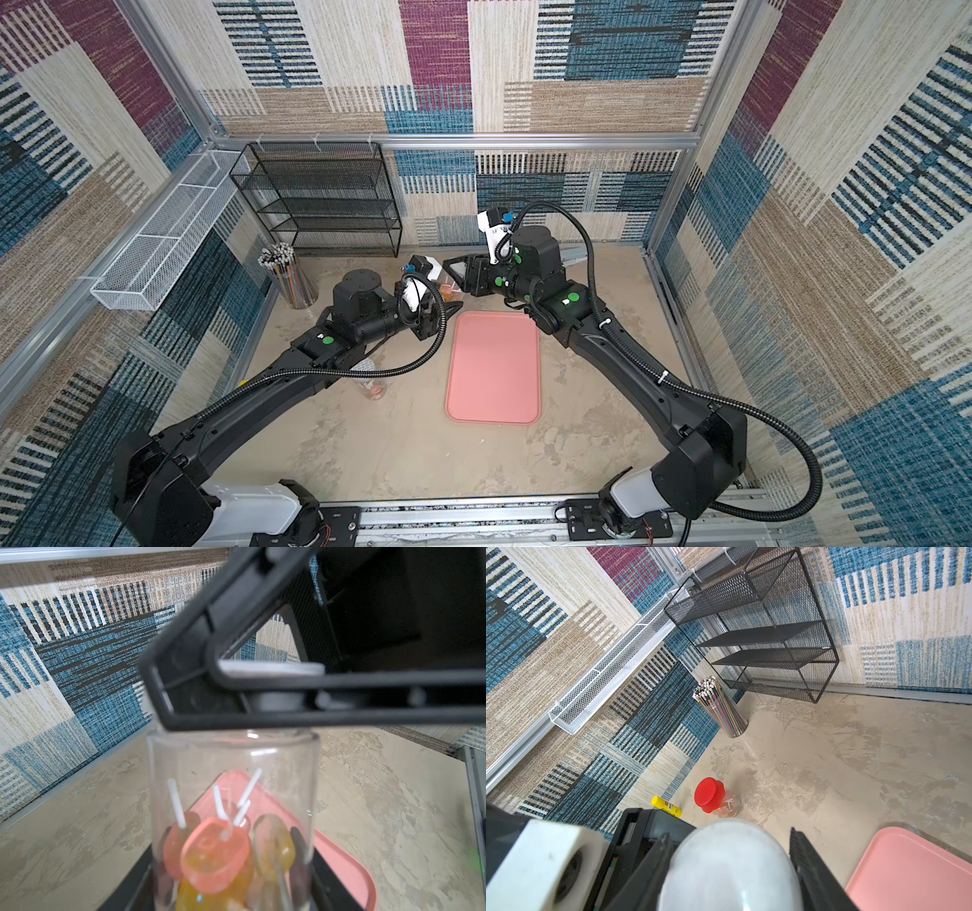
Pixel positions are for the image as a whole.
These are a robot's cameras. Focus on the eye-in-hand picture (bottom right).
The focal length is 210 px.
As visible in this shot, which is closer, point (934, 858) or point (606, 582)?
point (934, 858)

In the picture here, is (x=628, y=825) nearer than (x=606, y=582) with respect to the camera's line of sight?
Yes

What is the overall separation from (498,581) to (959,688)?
3.146 ft

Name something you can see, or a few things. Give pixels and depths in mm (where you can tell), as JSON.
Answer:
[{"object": "white wire basket", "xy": [609, 671]}, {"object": "black mesh shelf rack", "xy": [759, 632]}, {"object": "red lid", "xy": [710, 794], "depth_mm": 476}, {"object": "yellow glue stick", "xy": [666, 804]}, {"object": "white lid", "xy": [728, 870], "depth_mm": 78}]

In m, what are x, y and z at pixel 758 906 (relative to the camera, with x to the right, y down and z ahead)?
(0.010, 0.055, 0.072)

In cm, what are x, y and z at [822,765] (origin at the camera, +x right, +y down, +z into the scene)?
(21.1, 7.6, 47.4)

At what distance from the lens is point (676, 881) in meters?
0.080

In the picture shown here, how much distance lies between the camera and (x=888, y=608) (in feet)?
1.270

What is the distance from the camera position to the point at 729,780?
1.991ft

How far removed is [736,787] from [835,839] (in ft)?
0.873

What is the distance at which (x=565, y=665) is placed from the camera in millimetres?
536

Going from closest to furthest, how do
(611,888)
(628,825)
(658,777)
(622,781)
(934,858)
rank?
(611,888), (628,825), (934,858), (622,781), (658,777)

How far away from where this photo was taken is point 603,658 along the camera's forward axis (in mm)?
550

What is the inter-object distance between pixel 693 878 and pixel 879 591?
0.499 meters

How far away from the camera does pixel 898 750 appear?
40.4 centimetres

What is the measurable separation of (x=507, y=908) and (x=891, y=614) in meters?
0.556

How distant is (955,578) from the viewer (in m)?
0.305

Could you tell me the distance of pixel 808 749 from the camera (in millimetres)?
520
